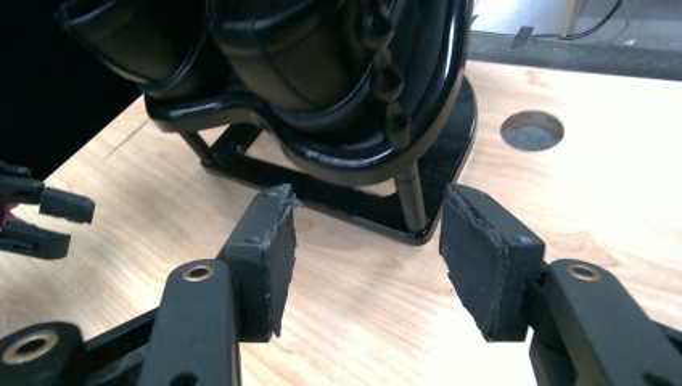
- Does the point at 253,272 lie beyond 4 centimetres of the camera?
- Yes.
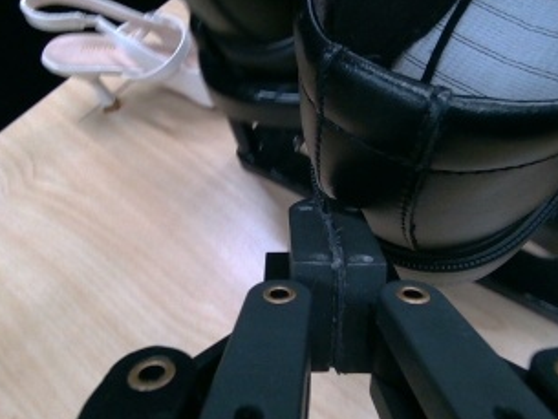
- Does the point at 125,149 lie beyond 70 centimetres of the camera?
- No.
